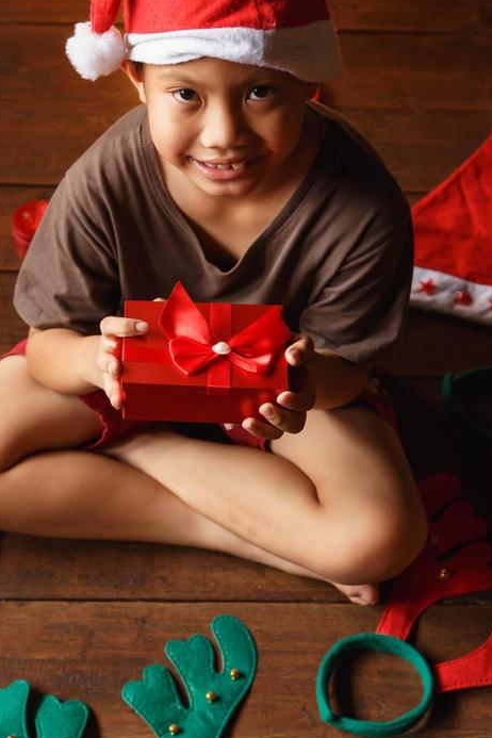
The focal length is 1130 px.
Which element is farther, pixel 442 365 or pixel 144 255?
pixel 442 365

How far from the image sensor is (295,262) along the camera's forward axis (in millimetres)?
1092

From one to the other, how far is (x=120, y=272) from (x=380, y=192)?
263 millimetres

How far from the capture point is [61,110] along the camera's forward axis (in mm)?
1653

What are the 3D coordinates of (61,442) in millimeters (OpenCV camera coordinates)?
(-200, 79, 1211)

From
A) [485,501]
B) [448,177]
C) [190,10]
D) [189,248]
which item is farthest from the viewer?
[448,177]

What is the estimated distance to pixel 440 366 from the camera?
4.68 ft

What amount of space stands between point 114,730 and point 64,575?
0.18 metres

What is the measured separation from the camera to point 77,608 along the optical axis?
1.20 meters

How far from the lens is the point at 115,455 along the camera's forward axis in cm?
124

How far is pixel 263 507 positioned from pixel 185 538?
0.37 feet

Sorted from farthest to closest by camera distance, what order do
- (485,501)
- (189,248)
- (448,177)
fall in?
1. (448,177)
2. (485,501)
3. (189,248)

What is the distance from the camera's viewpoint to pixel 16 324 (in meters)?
1.42

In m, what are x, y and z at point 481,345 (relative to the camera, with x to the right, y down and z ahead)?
(0.30, -0.03, 1.45)

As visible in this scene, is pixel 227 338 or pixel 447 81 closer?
pixel 227 338

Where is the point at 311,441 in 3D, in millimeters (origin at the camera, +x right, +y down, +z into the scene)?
(68, 76, 1179)

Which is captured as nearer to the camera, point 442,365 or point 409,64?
point 442,365

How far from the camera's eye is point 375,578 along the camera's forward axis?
1.18m

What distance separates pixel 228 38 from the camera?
837 mm

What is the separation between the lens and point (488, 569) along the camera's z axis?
1.25 metres

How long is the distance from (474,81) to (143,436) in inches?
33.5

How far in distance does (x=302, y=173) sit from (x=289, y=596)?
0.46 meters

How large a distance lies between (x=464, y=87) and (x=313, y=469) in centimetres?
81
